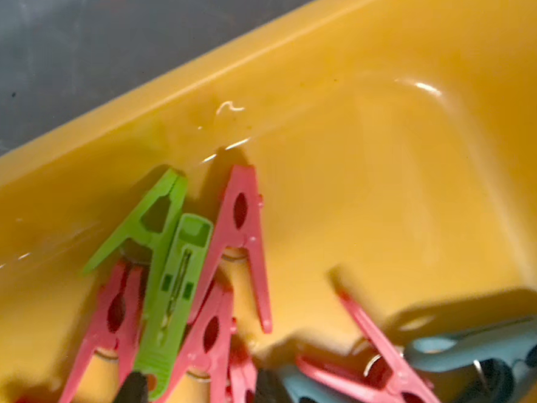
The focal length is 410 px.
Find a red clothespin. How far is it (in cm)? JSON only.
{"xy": [112, 332], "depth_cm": 14.3}
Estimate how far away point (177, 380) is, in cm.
14.3
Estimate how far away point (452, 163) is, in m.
0.157
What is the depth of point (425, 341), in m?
0.148
